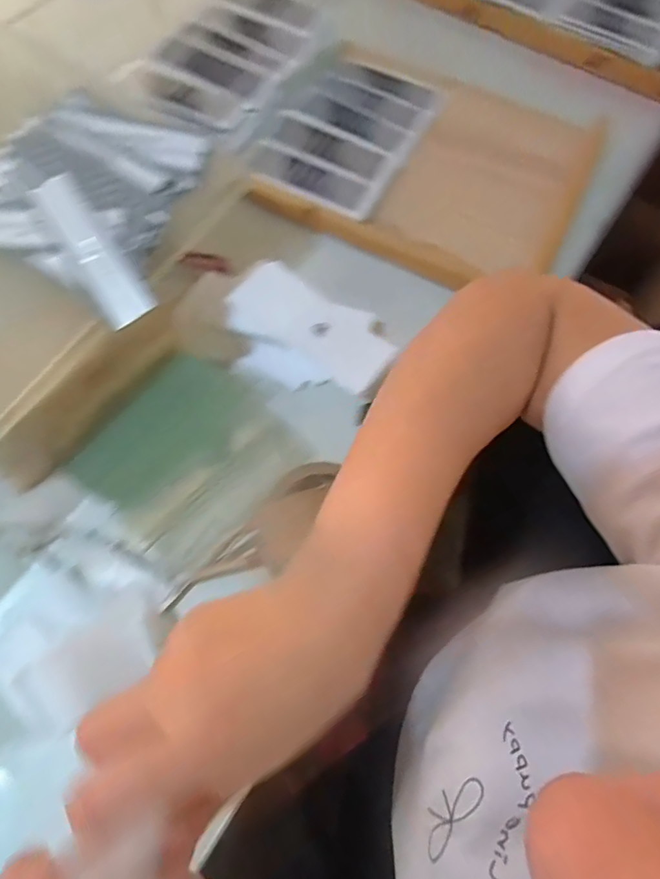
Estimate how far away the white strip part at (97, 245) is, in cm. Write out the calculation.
Endpoints: (43, 181), (138, 319)
Physical span ≈ 11.6 cm
Span in pixels = √((138 - 43)² + (319 - 181)²) = 168 px
Focal length ≈ 490 px
Depth = focal length × physical span / span in pixels = 490 × 11.6 / 168 = 33.8 cm
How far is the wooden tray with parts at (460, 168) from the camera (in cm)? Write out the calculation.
Endpoints: (251, 172), (554, 263)
Physical span ≈ 34.8 cm
Span in pixels = √((554 - 251)² + (263 - 172)²) = 316 px
Depth = focal length × physical span / span in pixels = 490 × 34.8 / 316 = 54.0 cm
